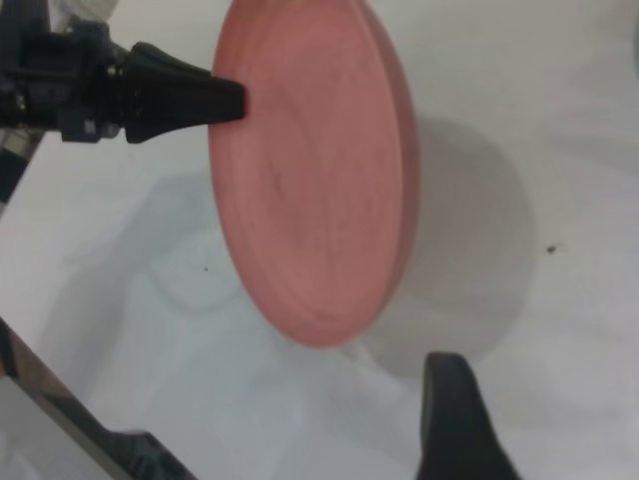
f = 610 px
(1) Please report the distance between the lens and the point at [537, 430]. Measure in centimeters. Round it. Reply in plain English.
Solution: Estimated at 33 cm.
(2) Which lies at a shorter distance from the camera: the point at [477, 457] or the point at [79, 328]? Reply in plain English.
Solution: The point at [477, 457] is closest.
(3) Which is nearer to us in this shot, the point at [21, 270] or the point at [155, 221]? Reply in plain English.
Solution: The point at [155, 221] is in front.
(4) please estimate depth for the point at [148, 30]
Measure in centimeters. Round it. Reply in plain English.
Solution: 78 cm.
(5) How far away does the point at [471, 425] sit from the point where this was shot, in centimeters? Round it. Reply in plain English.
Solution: Roughly 10 cm from the viewpoint.
